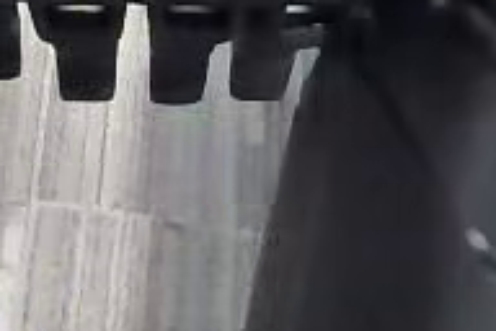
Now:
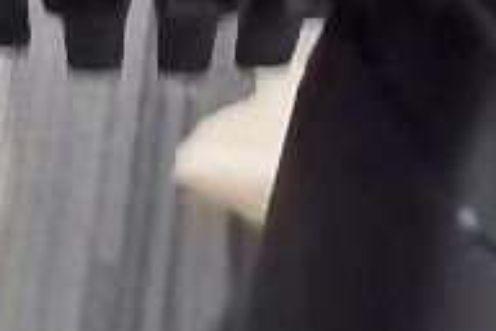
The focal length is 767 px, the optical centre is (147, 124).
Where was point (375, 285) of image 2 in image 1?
on the gripper
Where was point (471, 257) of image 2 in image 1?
on the gripper
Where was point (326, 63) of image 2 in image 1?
on the gripper
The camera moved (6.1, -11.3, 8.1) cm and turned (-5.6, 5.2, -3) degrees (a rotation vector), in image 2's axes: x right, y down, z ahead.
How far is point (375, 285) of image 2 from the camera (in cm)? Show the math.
Same point in image 1: it moves with the camera, so can't triangulate
Depth by eye ≈ 6.1 cm
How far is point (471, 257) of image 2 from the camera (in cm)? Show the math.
Same point in image 1: it moves with the camera, so can't triangulate
Depth by eye ≈ 5.3 cm
